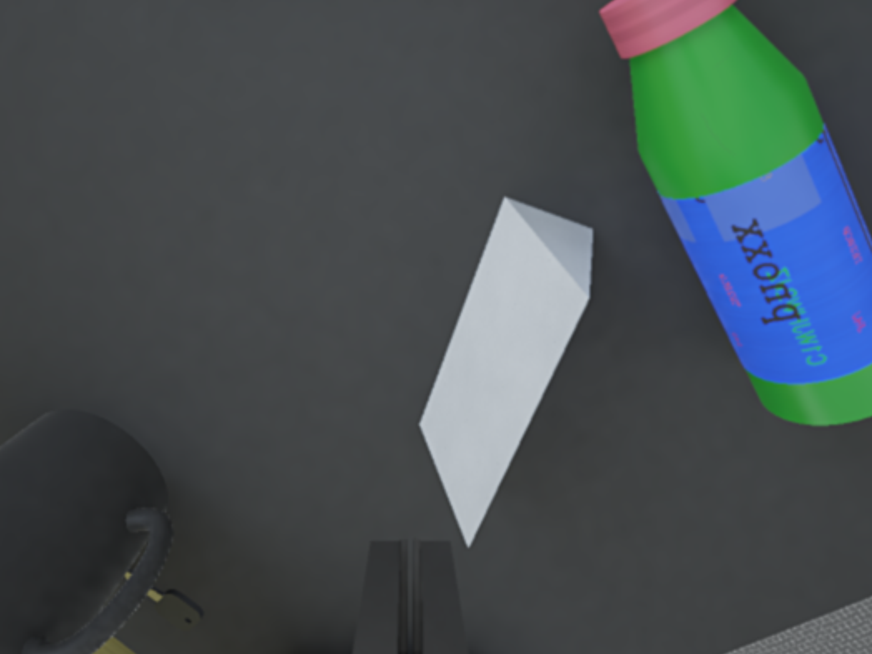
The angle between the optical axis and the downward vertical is 34°.
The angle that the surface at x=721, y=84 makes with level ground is 21°.
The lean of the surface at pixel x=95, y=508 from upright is 3°.
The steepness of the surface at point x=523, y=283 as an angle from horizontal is 58°.
